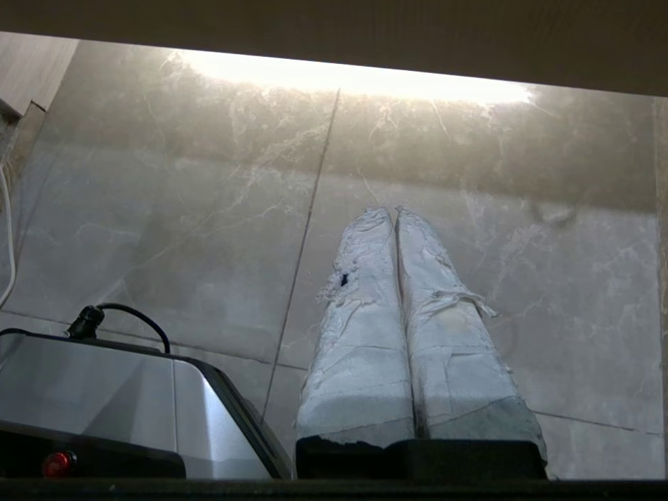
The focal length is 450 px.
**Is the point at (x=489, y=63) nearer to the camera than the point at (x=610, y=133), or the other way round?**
the point at (x=489, y=63)

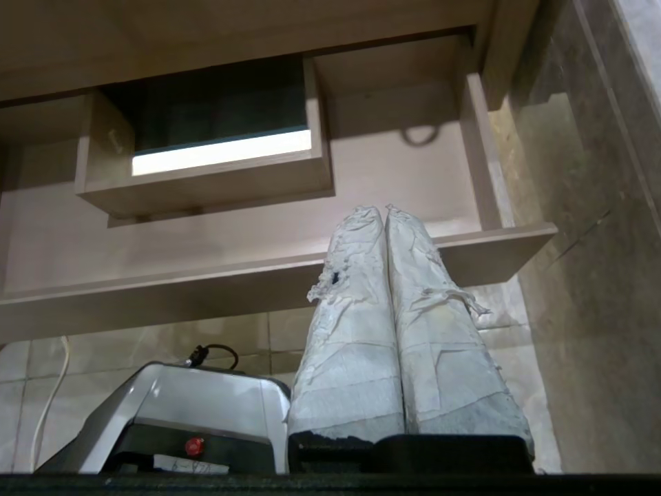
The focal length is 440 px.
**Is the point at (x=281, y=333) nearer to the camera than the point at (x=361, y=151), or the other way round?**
the point at (x=361, y=151)

